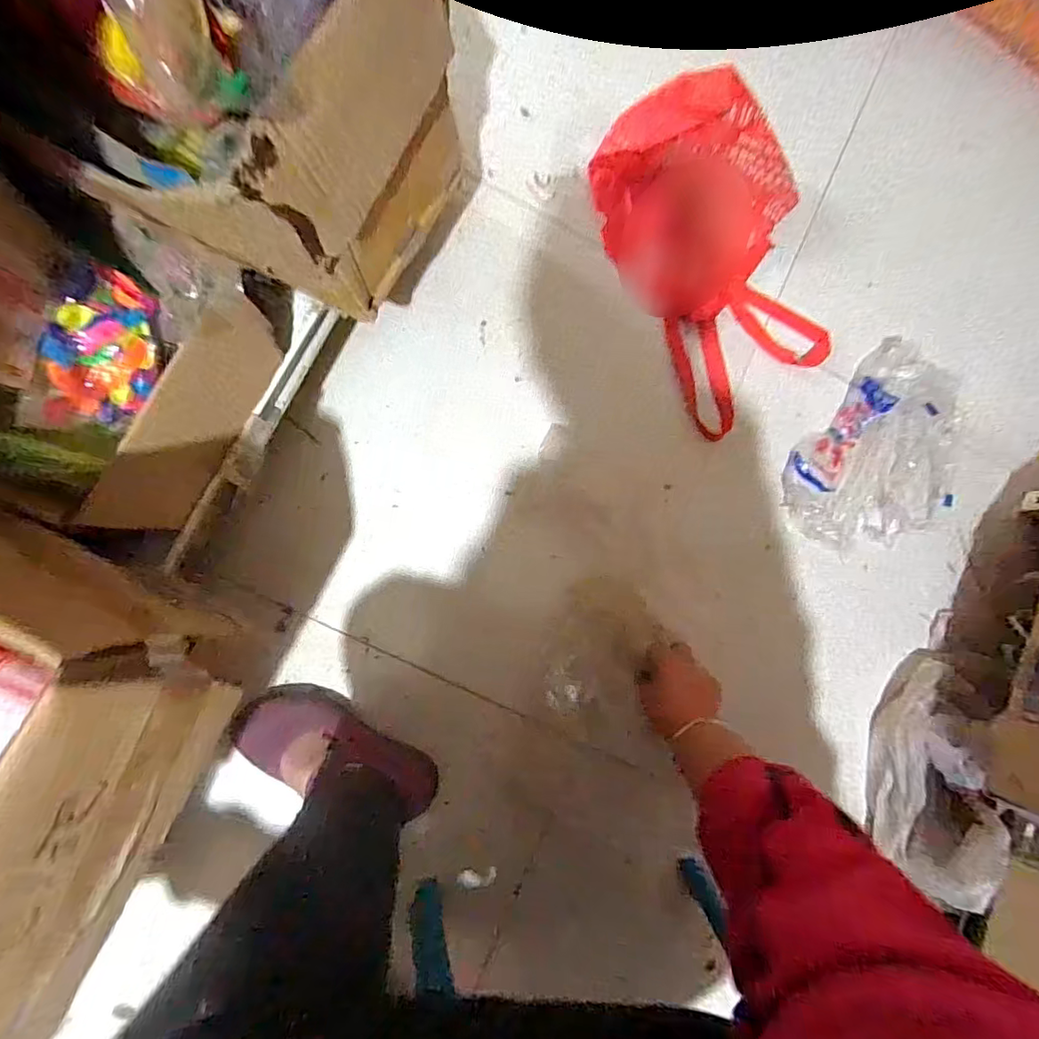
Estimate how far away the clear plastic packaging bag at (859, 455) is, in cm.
72.8
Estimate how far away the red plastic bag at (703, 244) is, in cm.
69.6
